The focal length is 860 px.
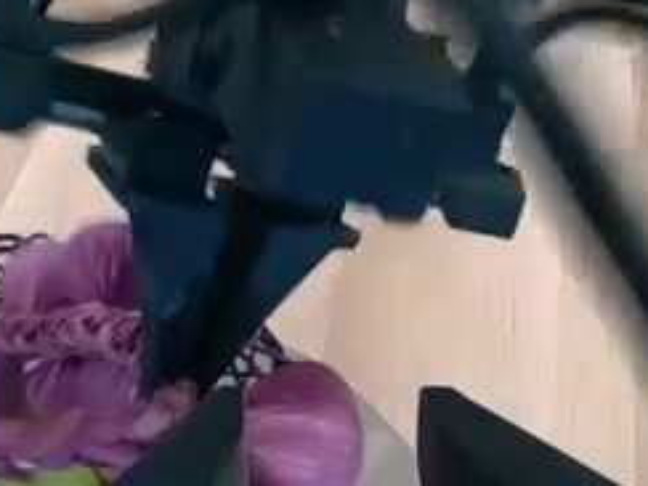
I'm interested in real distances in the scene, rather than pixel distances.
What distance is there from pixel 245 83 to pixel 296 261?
2.28 inches

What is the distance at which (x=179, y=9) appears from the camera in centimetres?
23.0

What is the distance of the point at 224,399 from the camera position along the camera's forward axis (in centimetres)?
10.1

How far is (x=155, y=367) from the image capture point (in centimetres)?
25.4

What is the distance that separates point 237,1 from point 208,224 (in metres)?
0.06

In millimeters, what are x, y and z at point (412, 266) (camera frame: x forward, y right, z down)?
(573, 57, 16)

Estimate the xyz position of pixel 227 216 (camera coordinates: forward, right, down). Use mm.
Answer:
(250, -29, -8)

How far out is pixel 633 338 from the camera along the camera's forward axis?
549 mm

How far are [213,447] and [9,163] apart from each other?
56.8 cm

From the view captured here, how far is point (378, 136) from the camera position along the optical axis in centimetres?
20.6

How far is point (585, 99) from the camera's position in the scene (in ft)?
2.23

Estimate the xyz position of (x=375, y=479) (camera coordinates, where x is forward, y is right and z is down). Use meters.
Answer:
(0.482, 0.028, 0.133)

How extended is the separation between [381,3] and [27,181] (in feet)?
1.40

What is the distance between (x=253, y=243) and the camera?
0.25 meters

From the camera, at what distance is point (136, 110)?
24.0 centimetres

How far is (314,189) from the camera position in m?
0.21
